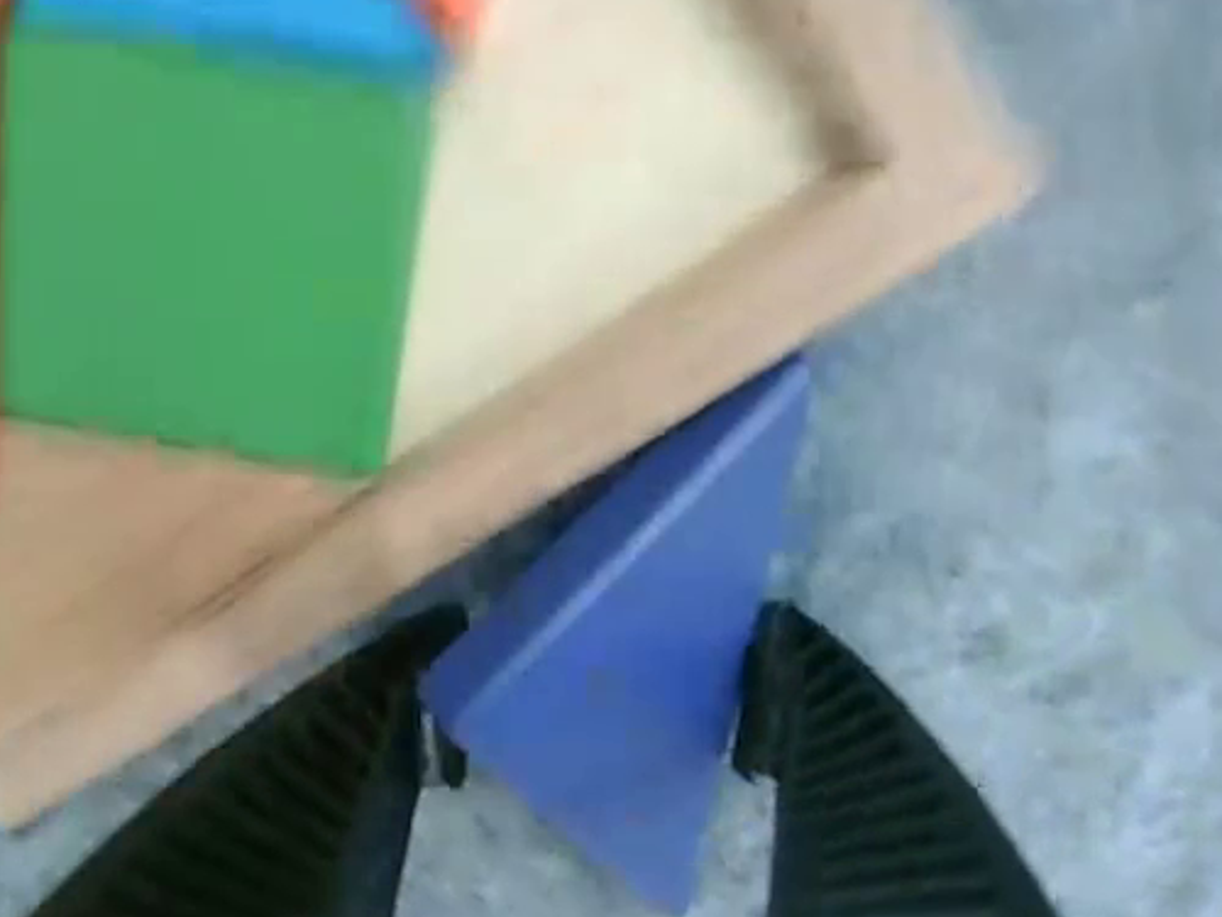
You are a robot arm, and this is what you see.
- After a pan to centre the green square that goes twice as far as needed, on which side of centre does the green square end up, left or right?
= right
- Say someone nudges the green square straight away from the middle of the picture. Would it slide left or right?
= left
